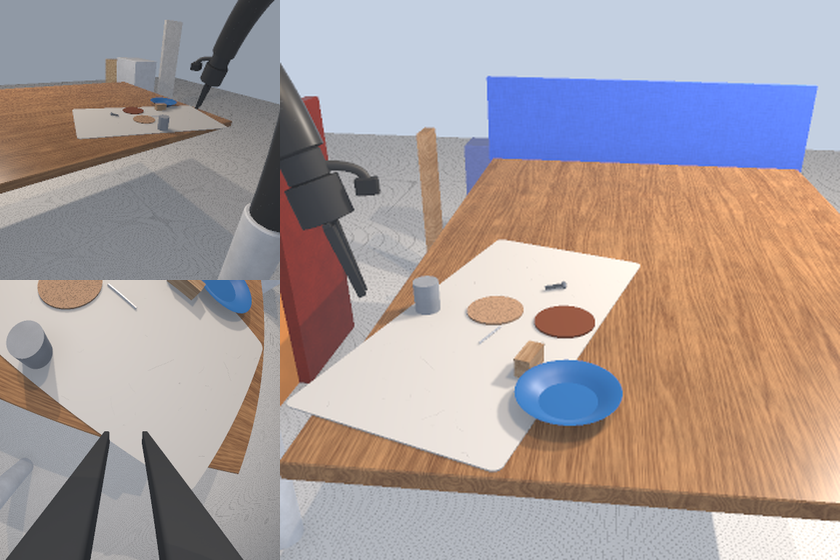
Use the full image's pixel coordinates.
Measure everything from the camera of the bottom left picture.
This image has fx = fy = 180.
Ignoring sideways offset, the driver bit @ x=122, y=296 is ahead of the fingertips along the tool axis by 13 cm.
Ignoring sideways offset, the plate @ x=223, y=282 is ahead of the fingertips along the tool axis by 20 cm.
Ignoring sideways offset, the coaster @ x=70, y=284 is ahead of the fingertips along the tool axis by 12 cm.
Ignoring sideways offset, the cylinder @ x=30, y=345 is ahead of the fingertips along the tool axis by 4 cm.
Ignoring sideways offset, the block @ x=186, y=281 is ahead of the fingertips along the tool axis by 14 cm.
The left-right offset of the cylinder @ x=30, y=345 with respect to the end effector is 9 cm left.
